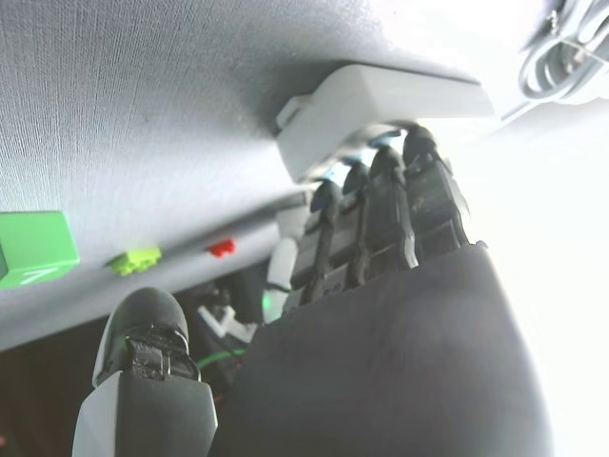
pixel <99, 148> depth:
0.13 m
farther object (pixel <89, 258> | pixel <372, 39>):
pixel <89, 258>
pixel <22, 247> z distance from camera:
0.14 m
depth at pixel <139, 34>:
0.09 m
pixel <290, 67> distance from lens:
0.13 m
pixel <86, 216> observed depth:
0.19 m
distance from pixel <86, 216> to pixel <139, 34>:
0.14 m
